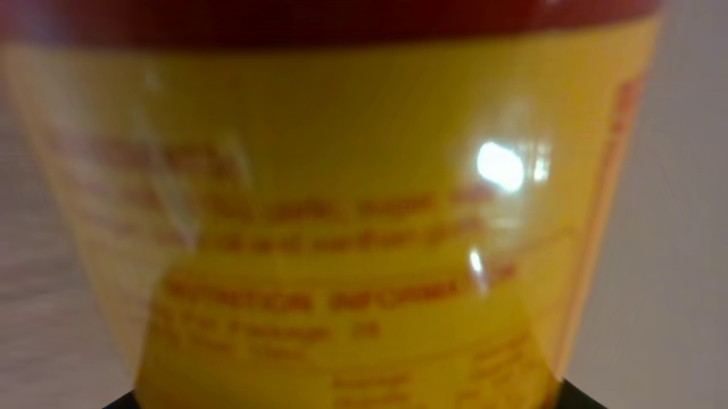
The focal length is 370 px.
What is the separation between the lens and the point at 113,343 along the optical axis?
0.19m

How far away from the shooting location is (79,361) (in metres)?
0.18

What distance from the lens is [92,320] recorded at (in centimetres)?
18.7

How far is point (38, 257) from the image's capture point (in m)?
0.18

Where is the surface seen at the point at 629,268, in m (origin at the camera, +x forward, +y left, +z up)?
(0.331, -0.244, -0.059)

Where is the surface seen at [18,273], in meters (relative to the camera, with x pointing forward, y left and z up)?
(0.170, 0.159, -0.032)

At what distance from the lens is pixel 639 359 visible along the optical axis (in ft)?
1.14

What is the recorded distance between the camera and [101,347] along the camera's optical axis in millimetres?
187

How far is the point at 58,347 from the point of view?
17.6cm

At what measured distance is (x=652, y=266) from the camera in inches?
12.82

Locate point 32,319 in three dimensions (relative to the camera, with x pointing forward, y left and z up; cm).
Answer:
(17.1, 15.3, -5.4)

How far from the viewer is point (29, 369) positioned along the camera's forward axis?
168mm
